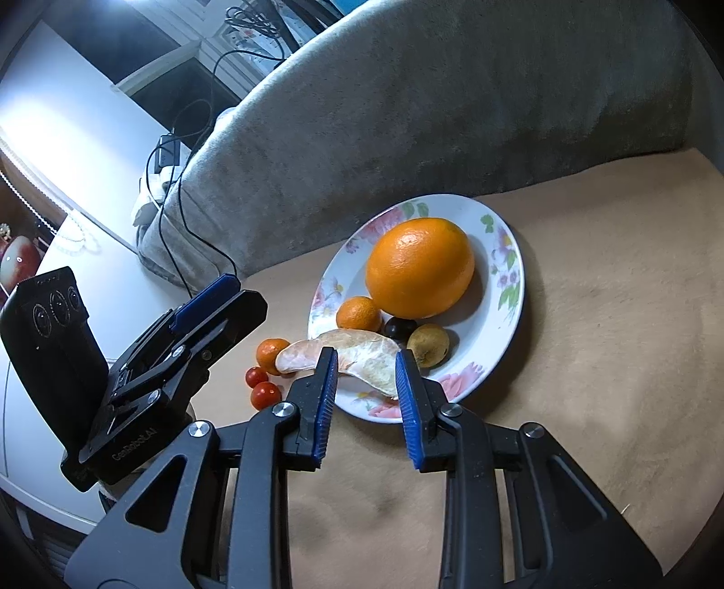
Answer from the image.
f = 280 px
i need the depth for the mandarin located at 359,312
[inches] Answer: 8.3
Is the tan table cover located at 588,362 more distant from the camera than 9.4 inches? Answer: no
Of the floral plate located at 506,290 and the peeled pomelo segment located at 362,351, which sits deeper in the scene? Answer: peeled pomelo segment
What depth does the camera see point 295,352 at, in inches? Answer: 8.0
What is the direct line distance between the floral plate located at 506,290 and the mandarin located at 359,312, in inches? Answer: 4.2
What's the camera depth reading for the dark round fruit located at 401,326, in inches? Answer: 7.6
